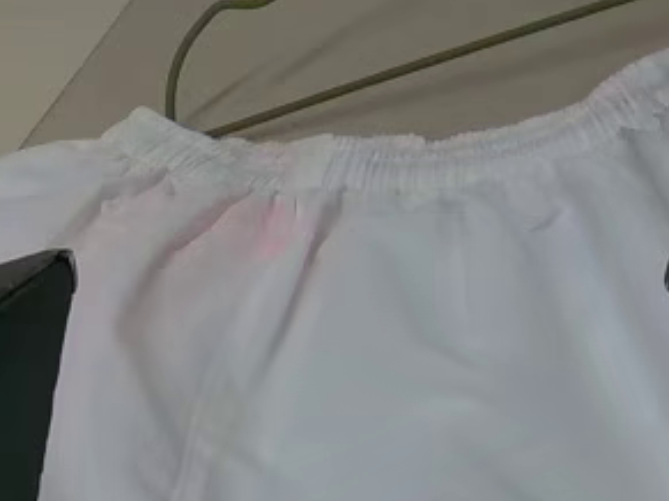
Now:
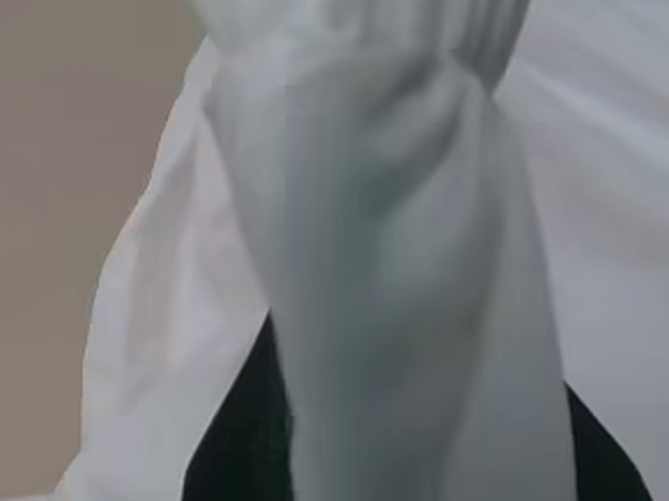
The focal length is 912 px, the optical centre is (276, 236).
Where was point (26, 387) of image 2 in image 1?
hidden
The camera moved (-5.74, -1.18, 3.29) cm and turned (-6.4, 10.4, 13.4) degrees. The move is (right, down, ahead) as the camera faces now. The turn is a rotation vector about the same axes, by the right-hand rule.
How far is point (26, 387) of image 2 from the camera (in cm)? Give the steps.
In image 1: hidden, so can't triangulate
Depth ≈ 25.8 cm
